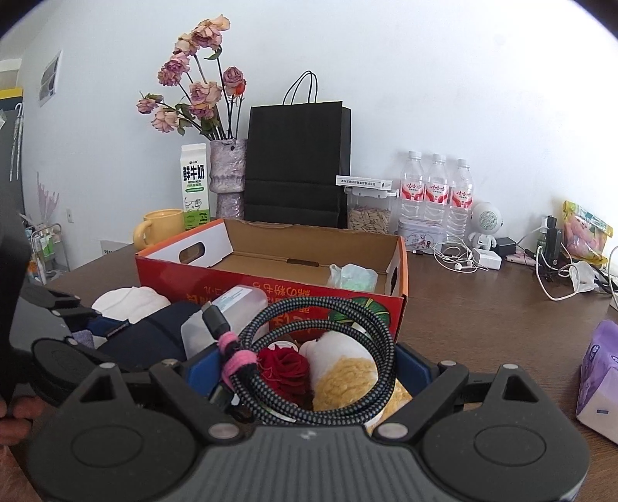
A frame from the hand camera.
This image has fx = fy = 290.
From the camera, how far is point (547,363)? Around 0.249 m
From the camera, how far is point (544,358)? Around 0.258 m
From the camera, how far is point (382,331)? Around 0.142 m
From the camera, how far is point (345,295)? Around 0.259 m
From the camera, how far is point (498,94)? Around 0.503 m
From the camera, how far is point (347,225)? Around 0.662 m
